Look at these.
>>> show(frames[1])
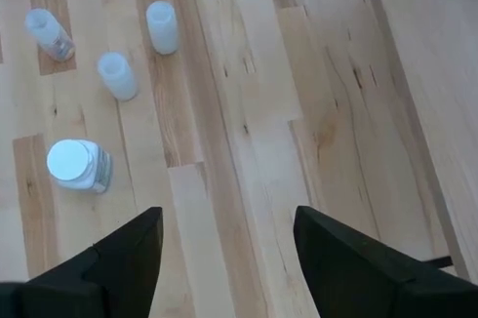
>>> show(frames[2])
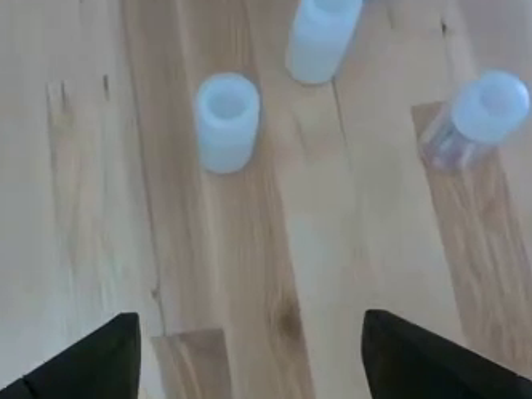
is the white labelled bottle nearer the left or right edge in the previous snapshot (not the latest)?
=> left
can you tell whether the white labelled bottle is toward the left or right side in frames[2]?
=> right
